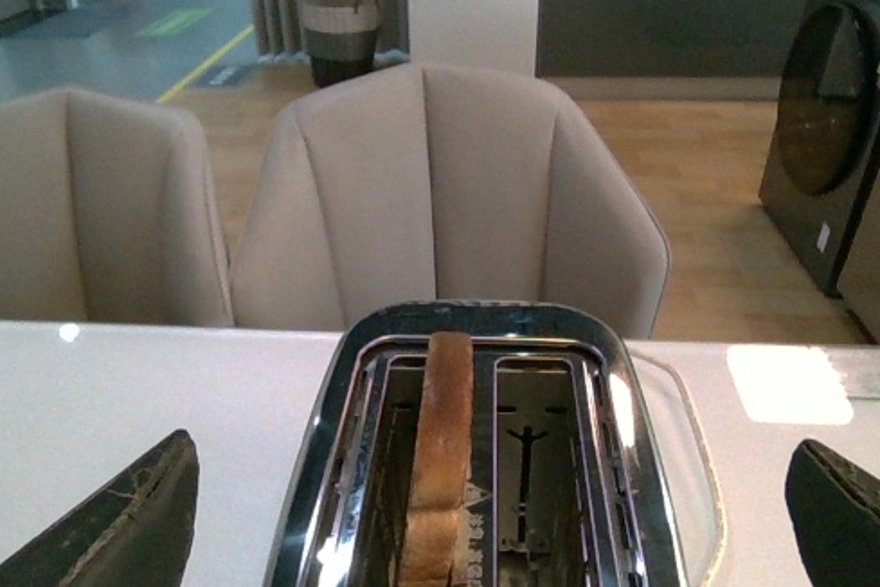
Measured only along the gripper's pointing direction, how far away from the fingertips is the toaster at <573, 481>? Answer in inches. approximately 6.3 inches
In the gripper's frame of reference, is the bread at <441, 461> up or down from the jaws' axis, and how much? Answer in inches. down 4.2 inches
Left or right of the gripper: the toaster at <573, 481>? right
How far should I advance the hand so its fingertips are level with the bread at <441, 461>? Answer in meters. approximately 0.116 meters
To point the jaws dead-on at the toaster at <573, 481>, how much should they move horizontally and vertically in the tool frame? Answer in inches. right 2.1 inches, then down 6.3 inches
